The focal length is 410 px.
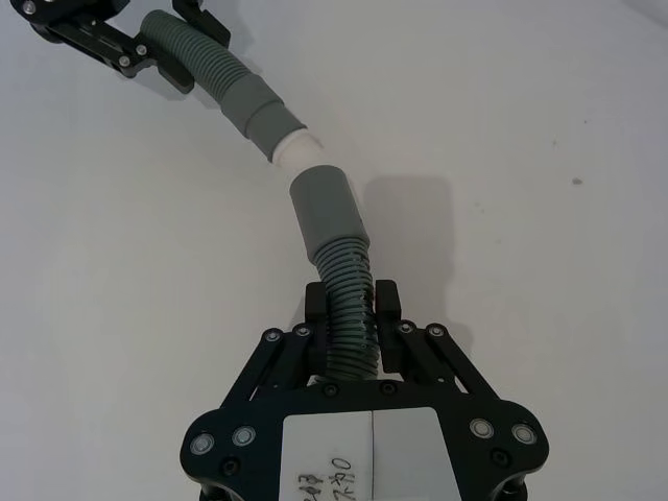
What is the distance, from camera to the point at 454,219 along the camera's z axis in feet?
0.652

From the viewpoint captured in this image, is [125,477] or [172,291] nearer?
[125,477]

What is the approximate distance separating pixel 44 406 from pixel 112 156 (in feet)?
0.438

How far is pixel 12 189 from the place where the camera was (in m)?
0.228

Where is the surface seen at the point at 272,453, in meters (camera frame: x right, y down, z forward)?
(-0.015, 0.048, 0.097)

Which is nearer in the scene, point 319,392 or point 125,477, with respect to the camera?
point 319,392

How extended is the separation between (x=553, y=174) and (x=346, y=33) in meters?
0.152

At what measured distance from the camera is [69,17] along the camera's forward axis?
182mm

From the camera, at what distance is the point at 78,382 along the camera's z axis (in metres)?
0.182

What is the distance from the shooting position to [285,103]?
23.8 centimetres

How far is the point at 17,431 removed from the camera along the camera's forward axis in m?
0.176

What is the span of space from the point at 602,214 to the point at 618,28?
13.3 cm

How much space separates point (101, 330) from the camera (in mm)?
191

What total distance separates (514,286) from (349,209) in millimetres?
81

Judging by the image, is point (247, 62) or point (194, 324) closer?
point (194, 324)

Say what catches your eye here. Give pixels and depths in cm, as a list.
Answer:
- white sticker [362, 453]: 9.6 cm

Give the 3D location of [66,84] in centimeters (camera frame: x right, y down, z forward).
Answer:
(-17.2, -10.6, 25.8)

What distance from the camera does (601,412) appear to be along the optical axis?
0.157 m
